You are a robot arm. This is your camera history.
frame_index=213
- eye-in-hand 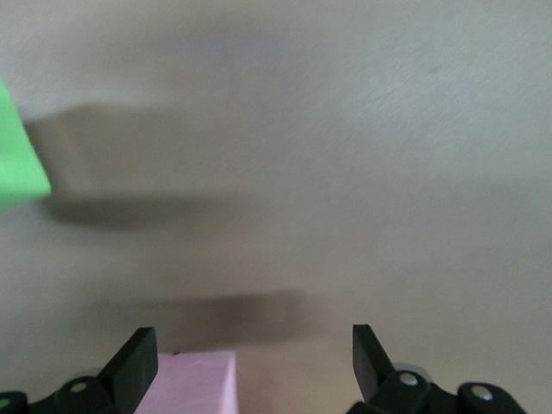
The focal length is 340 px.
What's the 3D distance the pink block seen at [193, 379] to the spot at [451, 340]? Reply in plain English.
Looks like 7 inches.
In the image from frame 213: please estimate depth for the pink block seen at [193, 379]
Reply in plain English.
Somewhere near 8 inches.
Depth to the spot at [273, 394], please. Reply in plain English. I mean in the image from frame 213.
I'd say 9 inches.
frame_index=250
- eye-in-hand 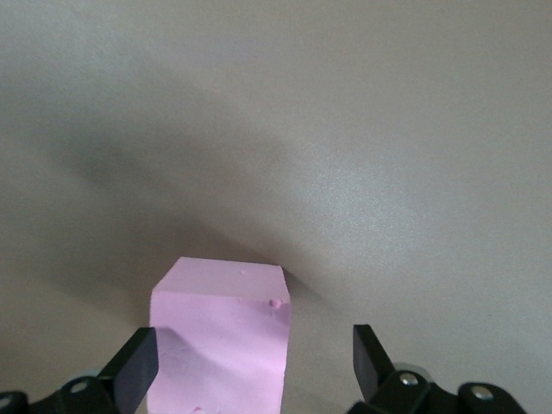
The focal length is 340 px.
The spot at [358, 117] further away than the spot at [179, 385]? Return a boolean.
True
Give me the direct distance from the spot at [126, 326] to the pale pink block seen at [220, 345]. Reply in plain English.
Roughly 4 inches in a straight line.
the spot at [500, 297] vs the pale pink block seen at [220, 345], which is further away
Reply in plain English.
The spot at [500, 297] is farther.
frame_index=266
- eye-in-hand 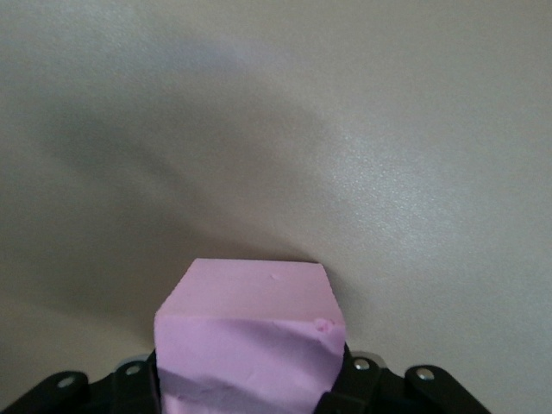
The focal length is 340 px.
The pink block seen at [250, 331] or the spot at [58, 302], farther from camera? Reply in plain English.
The spot at [58, 302] is further.
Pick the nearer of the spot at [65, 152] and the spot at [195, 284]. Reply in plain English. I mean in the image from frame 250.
The closer one is the spot at [195, 284].
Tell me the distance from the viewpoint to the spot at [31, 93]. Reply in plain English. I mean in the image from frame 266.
Looks like 6 inches.
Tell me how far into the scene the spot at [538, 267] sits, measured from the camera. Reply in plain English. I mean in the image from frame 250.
Depth: 8 inches.
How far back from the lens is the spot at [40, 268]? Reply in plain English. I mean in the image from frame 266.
The camera is 6 inches from the spot at [40, 268].
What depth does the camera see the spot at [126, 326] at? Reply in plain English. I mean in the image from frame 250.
It's about 8 inches away.
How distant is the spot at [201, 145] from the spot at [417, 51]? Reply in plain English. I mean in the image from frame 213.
6 inches
